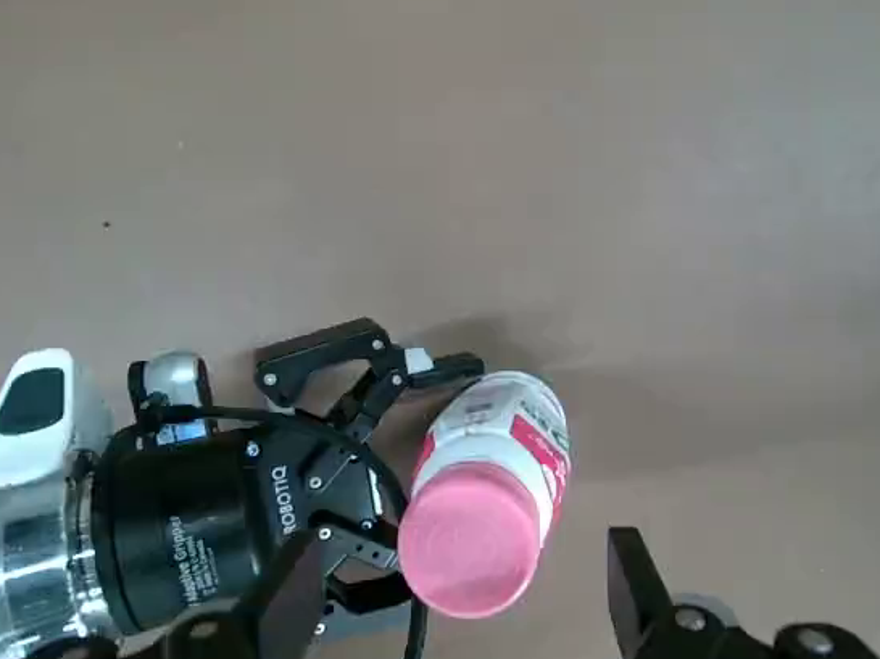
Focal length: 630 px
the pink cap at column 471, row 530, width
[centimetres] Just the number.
3.8
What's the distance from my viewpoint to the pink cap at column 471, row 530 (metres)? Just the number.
0.168
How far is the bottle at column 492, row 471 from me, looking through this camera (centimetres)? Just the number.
18.0
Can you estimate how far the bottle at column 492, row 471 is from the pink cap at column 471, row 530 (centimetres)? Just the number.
1.9
